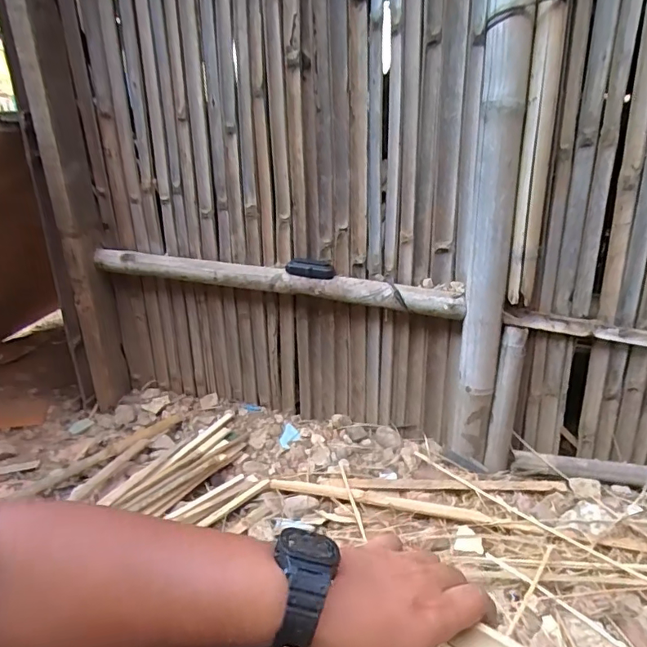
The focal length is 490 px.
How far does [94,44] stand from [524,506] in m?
1.332

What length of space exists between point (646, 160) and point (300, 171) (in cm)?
66.0

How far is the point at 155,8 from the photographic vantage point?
3.345 feet

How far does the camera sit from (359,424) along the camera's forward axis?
1221 mm

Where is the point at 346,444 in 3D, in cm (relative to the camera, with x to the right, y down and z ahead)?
(5.7, 29.6, 118.5)

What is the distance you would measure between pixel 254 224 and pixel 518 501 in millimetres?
838

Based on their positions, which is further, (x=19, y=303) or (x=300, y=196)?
(x=19, y=303)

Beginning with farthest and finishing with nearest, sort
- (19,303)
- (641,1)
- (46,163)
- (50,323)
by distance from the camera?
(50,323) > (19,303) > (46,163) > (641,1)

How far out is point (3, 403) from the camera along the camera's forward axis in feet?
4.512

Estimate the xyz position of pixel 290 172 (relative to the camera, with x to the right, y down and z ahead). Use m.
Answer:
(-0.072, -0.330, 1.065)

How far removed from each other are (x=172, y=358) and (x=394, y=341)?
0.612m

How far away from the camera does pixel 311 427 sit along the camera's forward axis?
1.244m

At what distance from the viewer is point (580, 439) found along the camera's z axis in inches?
43.22

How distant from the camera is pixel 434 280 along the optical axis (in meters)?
1.070

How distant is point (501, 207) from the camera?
0.930 meters

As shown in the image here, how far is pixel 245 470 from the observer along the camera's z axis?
1.144 metres

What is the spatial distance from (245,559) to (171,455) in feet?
2.988

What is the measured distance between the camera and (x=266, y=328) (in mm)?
1228

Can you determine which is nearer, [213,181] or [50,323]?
[213,181]

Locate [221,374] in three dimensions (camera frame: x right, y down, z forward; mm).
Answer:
(-275, 138, 1314)

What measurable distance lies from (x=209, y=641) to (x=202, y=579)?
0.115 feet

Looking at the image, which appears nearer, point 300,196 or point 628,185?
point 628,185

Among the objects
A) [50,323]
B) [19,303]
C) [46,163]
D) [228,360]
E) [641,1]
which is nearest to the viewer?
[641,1]
